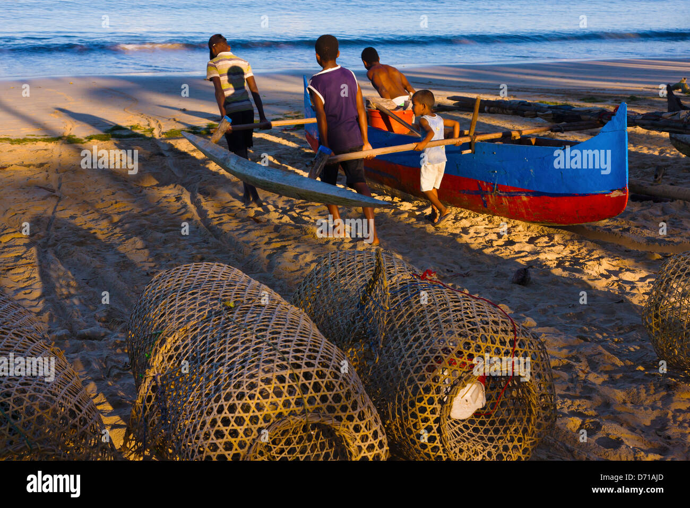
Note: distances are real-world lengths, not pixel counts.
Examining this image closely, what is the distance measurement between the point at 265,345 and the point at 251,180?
2.72 metres

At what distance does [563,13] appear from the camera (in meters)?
43.2

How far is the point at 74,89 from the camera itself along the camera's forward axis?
1489 centimetres

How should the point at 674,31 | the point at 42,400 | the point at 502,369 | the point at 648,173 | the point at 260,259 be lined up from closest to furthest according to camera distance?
the point at 42,400
the point at 502,369
the point at 260,259
the point at 648,173
the point at 674,31

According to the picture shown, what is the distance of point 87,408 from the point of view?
2.64 metres

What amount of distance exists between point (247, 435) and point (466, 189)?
5.31 meters

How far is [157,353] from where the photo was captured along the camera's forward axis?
2.89 metres

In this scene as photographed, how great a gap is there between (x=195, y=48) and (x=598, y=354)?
85.3 feet

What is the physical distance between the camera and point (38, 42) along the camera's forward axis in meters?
24.4

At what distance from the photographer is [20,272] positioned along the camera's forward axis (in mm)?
5605

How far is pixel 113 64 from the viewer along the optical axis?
2123 centimetres

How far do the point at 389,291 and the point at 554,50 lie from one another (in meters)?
29.8

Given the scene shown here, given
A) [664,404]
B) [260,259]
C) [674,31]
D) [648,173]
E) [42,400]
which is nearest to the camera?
[42,400]

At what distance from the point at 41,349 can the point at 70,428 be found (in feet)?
1.84

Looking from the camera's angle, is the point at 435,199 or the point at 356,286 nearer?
the point at 356,286

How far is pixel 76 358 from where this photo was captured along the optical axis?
13.6 feet

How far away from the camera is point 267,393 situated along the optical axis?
9.81 ft

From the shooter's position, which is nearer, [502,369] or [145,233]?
[502,369]

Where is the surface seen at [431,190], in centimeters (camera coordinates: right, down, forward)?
(112, -82, 695)

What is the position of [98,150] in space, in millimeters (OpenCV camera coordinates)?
(-4332, -1818, 9469)

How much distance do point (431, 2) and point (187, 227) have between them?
4350 centimetres

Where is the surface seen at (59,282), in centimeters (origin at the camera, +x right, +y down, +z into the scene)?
(-289, 29, 543)
